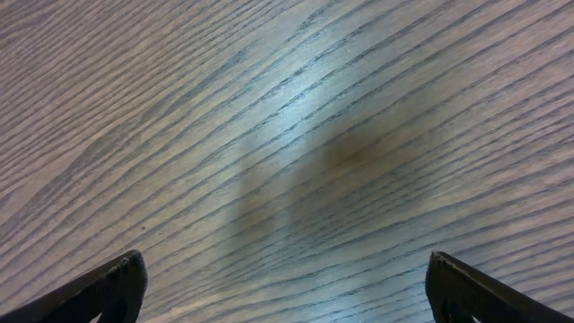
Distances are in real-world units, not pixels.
Operator: Report the point-to-point distance between the spot at (x=261, y=103) and the spot at (x=456, y=232).
Robot: I get 5.0 inches.
Operator: Which object, the spot at (x=261, y=103) or the spot at (x=469, y=292), has more distance to the camera?
Robot: Looks like the spot at (x=261, y=103).
Operator: Tell me the distance between the spot at (x=536, y=178) and the spot at (x=90, y=110).
Robot: roughly 10.0 inches
Operator: Depth to the spot at (x=205, y=227), please.
Robot: It's 7.0 inches away.
Operator: If you measured from the camera, would the spot at (x=90, y=110) or the spot at (x=536, y=178) be closer?
Robot: The spot at (x=536, y=178), by the look of it.
Operator: From this vantage point, how far off is the spot at (x=456, y=232)?
Robot: It's about 6.1 inches away.
Operator: distance from the spot at (x=344, y=30) to the spot at (x=205, y=227)?
Robot: Roughly 5.4 inches.
